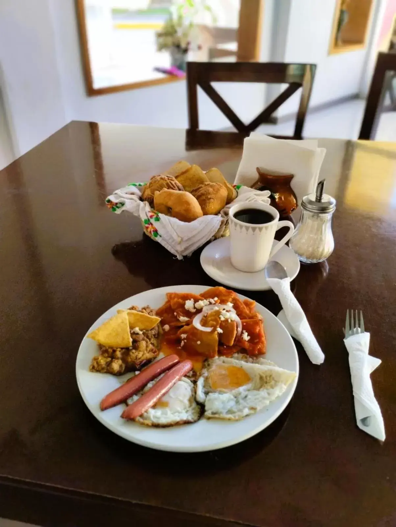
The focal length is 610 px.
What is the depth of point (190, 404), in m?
0.671
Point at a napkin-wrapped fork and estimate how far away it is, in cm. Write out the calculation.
Location: (362, 377)
Opposite edges: (352, 310), (374, 436)
Size in the image = √((374 − 352)² + (436 − 310)²) = 128 px
Physical size ≈ 15.1 cm
Distance = focal length × physical size / size in the image = 610 × 15.1 / 128 = 72.0 cm
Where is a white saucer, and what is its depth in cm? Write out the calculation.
Location: (237, 278)
Opposite edges: (200, 263), (298, 270)
Size in the image = √((298 − 200)² + (270 − 263)²) = 98 px
Physical size ≈ 14.5 cm
Distance = focal length × physical size / size in the image = 610 × 14.5 / 98 = 90.3 cm
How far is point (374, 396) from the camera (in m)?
0.707
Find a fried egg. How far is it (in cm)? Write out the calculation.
Location: (239, 386)
Opposite edges: (196, 394), (295, 375)
Size in the image = √((295 − 196)² + (394 − 375)²) = 101 px
Physical size ≈ 11.4 cm
Distance = focal length × physical size / size in the image = 610 × 11.4 / 101 = 68.9 cm
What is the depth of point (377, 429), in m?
0.666
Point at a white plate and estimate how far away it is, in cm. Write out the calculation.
Location: (204, 426)
Opposite edges: (79, 388), (295, 385)
Size in the image = √((295 − 79)² + (388 − 385)²) = 216 px
Physical size ≈ 23.3 cm
Distance = focal length × physical size / size in the image = 610 × 23.3 / 216 = 65.8 cm
